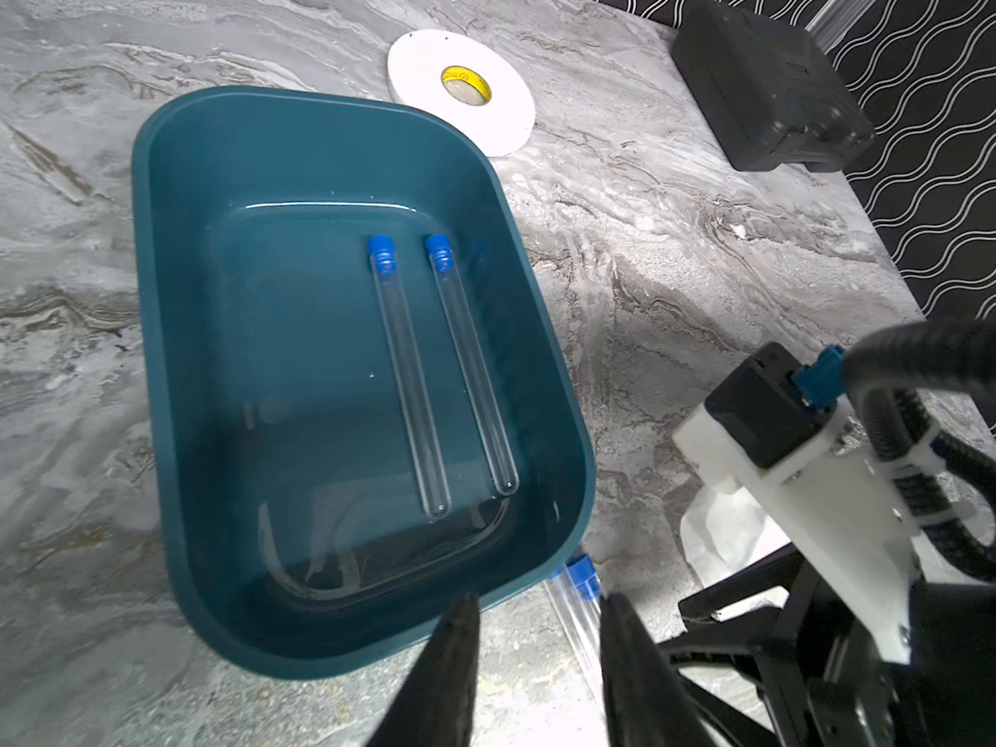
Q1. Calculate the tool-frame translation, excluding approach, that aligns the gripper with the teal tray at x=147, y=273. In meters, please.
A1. left 0.146, then up 0.046

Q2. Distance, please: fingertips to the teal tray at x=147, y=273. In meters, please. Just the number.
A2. 0.182

